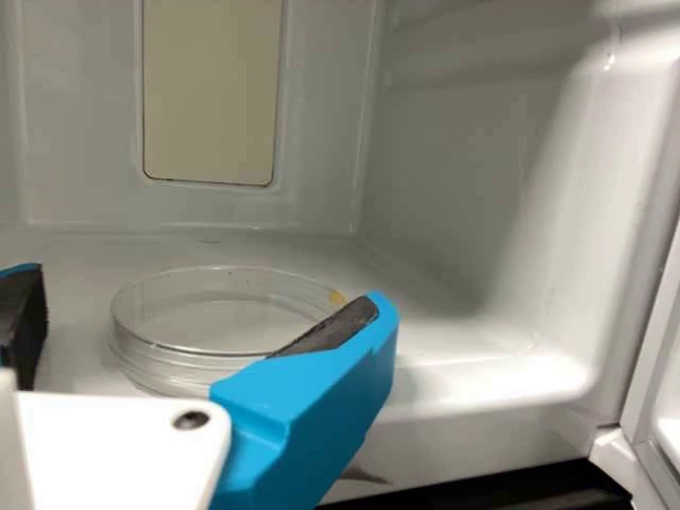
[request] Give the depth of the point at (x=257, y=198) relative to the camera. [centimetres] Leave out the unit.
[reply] 40.2
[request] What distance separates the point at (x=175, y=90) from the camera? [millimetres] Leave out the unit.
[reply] 361
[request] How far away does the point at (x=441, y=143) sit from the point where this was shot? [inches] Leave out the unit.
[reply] 12.0
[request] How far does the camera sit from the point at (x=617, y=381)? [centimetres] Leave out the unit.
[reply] 18.7
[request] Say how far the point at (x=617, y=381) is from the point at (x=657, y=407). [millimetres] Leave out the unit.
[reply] 23
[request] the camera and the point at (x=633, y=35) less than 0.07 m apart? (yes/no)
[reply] No.
